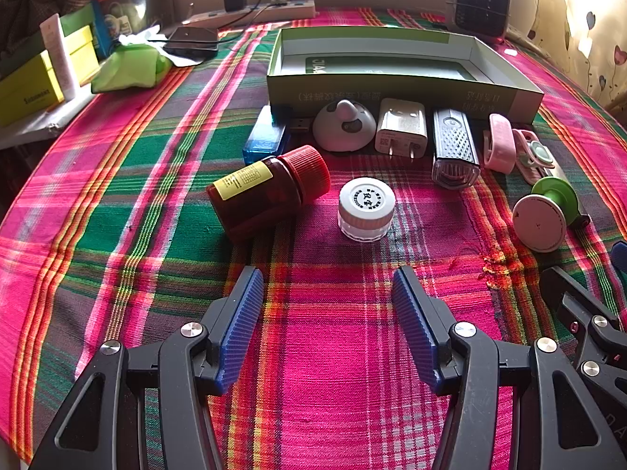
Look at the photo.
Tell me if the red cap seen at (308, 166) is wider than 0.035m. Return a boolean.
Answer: False
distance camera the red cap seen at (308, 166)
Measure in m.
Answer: 0.135m
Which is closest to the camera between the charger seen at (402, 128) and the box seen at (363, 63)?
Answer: The charger
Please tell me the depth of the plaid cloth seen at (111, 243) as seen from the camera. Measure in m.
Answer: 0.137m
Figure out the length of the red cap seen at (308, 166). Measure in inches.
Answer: 1.0in
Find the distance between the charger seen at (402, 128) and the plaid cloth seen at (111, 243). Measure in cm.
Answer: 19.2cm
